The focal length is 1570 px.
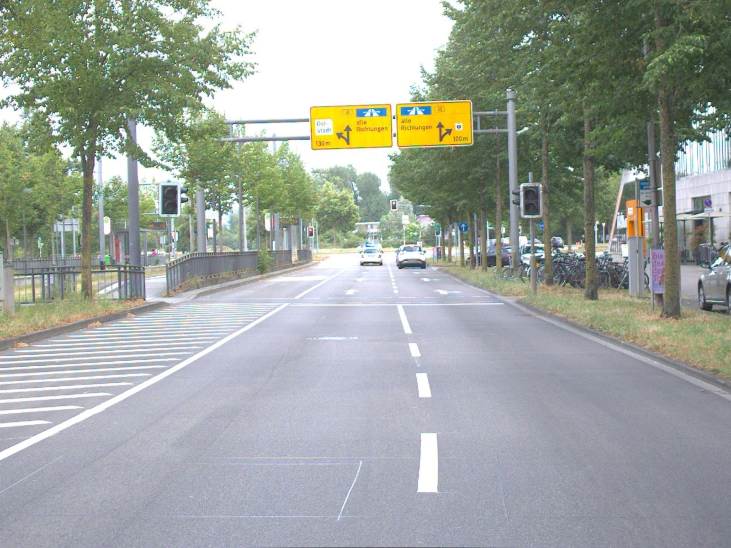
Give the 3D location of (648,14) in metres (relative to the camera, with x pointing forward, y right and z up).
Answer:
(27.73, 5.01, 4.58)

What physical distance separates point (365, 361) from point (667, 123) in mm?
11810

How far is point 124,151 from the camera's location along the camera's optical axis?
36047 millimetres

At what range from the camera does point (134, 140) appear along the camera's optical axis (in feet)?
115

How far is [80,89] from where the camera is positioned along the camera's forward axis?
3450 cm

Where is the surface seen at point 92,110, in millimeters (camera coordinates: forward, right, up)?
(35048, -6094, 3641)

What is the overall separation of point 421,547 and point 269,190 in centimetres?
6915

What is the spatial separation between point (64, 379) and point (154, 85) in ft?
58.8

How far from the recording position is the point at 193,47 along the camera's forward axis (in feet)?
117

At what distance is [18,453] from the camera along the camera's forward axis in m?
11.4

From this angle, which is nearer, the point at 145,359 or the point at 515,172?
the point at 145,359

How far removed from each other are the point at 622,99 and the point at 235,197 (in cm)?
3503

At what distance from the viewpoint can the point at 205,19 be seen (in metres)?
35.4

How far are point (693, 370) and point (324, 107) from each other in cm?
4387

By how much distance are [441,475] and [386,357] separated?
1076cm

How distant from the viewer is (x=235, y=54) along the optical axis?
122 ft

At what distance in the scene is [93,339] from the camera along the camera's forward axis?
2554 centimetres

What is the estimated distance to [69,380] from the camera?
1771 centimetres

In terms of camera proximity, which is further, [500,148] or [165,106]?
[500,148]

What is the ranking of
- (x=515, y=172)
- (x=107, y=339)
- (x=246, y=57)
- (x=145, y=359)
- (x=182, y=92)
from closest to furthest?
1. (x=145, y=359)
2. (x=107, y=339)
3. (x=182, y=92)
4. (x=246, y=57)
5. (x=515, y=172)

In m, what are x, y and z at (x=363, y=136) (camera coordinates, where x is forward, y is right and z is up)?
(61.52, -0.06, 5.38)

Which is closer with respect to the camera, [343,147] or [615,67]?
[615,67]

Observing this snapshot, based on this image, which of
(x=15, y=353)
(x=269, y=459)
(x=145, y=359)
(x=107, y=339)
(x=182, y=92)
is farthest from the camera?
(x=182, y=92)
